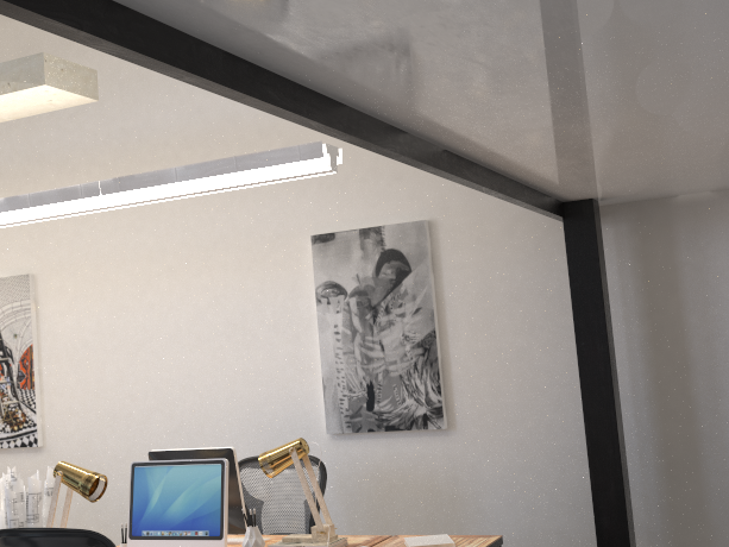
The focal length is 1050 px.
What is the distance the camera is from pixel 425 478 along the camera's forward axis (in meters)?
6.04

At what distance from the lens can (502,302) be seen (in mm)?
5902

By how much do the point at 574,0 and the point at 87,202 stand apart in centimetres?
340

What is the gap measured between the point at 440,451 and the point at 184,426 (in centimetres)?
170

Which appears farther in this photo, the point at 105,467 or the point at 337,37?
the point at 105,467

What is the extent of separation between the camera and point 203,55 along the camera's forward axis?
2.22 m

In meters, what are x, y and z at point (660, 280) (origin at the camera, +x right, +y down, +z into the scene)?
(1.53, 0.03, 5.58)

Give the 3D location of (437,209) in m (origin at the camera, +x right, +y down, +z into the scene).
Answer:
(0.41, -0.37, 6.07)

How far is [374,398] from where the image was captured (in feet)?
20.1

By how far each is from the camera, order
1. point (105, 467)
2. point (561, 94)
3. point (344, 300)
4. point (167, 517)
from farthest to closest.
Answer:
point (105, 467)
point (344, 300)
point (167, 517)
point (561, 94)

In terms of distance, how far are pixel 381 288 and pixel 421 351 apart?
44 cm

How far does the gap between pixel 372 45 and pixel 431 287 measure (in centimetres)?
370

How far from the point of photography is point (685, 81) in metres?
3.01

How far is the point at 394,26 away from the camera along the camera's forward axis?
225cm

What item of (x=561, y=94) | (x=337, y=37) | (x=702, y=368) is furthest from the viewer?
(x=702, y=368)

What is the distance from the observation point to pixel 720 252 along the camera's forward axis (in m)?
5.48

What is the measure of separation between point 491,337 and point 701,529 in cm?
144

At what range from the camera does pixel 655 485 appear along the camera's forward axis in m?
5.56

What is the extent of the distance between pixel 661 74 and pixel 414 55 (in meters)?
0.80

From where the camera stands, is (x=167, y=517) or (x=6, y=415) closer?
(x=167, y=517)

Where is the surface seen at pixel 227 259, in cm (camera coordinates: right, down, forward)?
(-86, -9, 660)

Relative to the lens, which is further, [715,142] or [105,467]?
[105,467]

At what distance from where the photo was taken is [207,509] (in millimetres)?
4360
